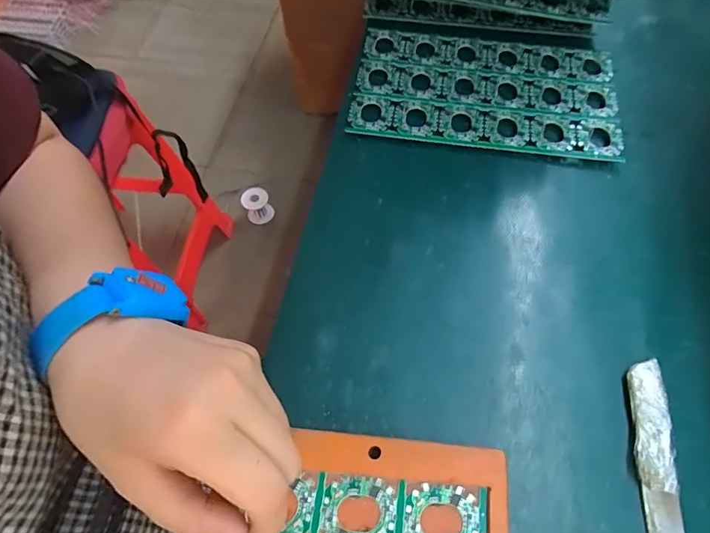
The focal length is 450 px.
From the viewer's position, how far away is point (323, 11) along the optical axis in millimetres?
1240

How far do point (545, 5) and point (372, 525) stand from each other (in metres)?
0.41

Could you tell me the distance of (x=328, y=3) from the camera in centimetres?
120.8

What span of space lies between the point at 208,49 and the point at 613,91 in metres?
1.40

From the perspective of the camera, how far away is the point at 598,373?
0.25 m

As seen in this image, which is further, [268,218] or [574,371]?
[268,218]

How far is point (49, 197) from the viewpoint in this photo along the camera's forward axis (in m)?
0.28

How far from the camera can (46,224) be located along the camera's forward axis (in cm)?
26.4

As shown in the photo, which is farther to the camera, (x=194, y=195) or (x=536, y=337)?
(x=194, y=195)

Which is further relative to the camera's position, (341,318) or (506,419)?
(341,318)

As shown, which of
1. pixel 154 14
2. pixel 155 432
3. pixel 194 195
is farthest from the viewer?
pixel 154 14

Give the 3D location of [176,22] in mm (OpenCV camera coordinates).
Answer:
(-577, -795, 1560)

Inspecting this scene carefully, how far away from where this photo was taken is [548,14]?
1.239 feet

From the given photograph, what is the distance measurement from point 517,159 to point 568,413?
0.18 meters

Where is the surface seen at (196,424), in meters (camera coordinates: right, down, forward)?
(-0.056, 0.057, 0.164)

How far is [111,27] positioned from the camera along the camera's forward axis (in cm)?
161.4

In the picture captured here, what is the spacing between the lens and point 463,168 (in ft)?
1.06

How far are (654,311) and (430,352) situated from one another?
0.15 metres

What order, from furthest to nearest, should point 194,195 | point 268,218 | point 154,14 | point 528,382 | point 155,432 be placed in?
1. point 154,14
2. point 268,218
3. point 194,195
4. point 528,382
5. point 155,432

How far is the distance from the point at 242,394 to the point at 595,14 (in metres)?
0.40

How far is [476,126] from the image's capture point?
1.105 feet

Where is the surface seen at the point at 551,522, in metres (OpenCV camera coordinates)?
(0.099, 0.128, 0.213)

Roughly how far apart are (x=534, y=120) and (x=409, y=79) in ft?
0.34
